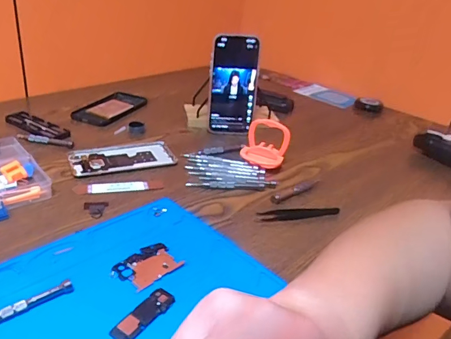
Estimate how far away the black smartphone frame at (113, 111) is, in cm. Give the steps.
Opposite edges: (70, 116), (147, 101)
Real size across the view ≈ 15.3 cm
Apparent size = √((147 − 70)² + (116 − 101)²) = 78 px
Focal length ≈ 410 px
Distance from the camera = focal length × real size ÷ apparent size = 410 × 15.3 ÷ 78 = 80.4 cm
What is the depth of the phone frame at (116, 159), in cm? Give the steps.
Opposite edges: (69, 165), (173, 153)
Real size across the view ≈ 15.6 cm
Apparent size = √((173 − 69)² + (165 − 153)²) = 105 px
Distance from the camera = focal length × real size ÷ apparent size = 410 × 15.6 ÷ 105 = 60.9 cm
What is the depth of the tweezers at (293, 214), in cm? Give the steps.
Opposite edges: (257, 215), (340, 210)
Real size across the view ≈ 10.4 cm
Apparent size = √((340 − 257)² + (215 − 210)²) = 83 px
Distance from the camera = focal length × real size ÷ apparent size = 410 × 10.4 ÷ 83 = 51.4 cm
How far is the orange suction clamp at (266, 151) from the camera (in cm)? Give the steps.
Opposite edges: (275, 120), (257, 166)
Real size across the view ≈ 7.3 cm
Apparent size = √((275 − 257)² + (166 − 120)²) = 49 px
Distance from the camera = focal length × real size ÷ apparent size = 410 × 7.3 ÷ 49 = 61.1 cm
